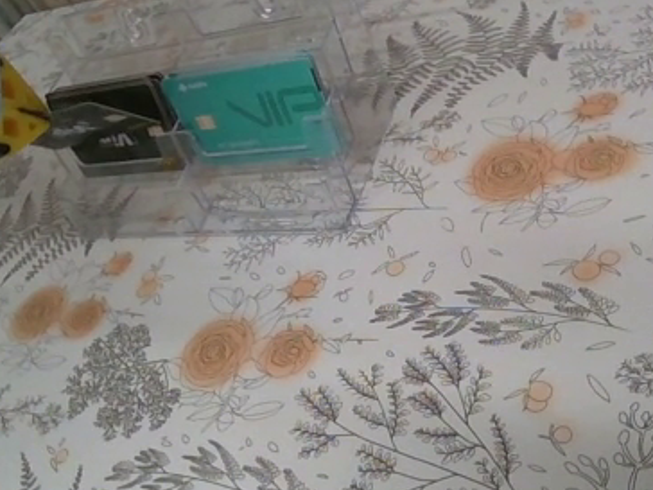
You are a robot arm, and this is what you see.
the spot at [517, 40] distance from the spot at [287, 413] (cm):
26.0
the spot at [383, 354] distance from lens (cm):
30.6
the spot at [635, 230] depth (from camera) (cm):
29.4
